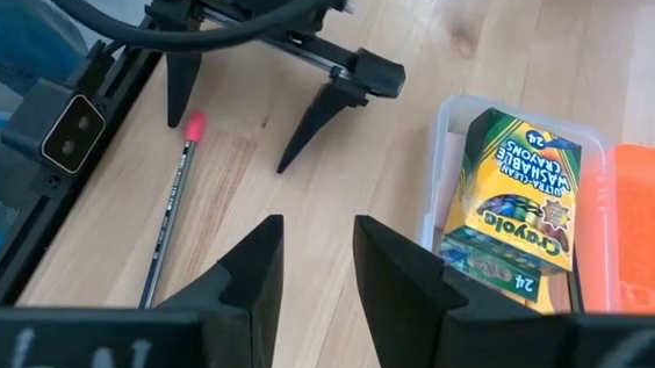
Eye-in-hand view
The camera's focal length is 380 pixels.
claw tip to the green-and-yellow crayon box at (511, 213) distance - 0.192 metres
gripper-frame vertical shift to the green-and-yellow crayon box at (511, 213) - down 0.053 metres
